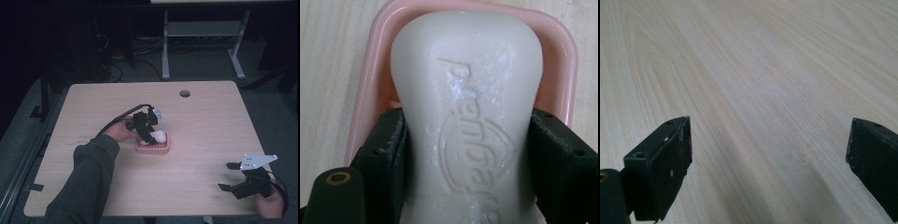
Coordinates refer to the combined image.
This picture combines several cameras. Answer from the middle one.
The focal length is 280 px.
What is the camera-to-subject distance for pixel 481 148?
0.241 feet

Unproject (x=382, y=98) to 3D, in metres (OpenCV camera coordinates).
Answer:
(-0.027, -0.006, 0.115)

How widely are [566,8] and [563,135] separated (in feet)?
0.328

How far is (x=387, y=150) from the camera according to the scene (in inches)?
2.71

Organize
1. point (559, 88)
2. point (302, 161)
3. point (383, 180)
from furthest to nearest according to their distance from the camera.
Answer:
point (302, 161) > point (559, 88) > point (383, 180)

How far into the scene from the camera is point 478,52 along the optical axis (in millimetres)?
74

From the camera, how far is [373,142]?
73 millimetres

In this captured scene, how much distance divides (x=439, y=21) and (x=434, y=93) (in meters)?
0.020

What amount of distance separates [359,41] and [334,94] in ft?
0.098

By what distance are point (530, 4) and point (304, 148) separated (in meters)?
0.137

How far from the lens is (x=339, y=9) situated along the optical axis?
5.58 inches

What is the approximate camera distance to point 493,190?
0.236 feet

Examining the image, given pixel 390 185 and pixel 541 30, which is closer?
pixel 390 185

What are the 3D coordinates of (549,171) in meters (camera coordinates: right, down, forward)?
(0.027, 0.016, 0.076)

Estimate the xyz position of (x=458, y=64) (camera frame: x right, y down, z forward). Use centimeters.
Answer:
(0.2, -1.2, 7.4)

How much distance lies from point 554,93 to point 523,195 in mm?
54

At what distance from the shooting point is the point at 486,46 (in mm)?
74

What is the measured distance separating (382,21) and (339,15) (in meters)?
0.044

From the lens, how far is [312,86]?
139 millimetres

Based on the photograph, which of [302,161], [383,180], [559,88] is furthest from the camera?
[302,161]

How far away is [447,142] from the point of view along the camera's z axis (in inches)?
2.89

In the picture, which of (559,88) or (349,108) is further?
(349,108)

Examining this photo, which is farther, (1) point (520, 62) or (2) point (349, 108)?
(2) point (349, 108)
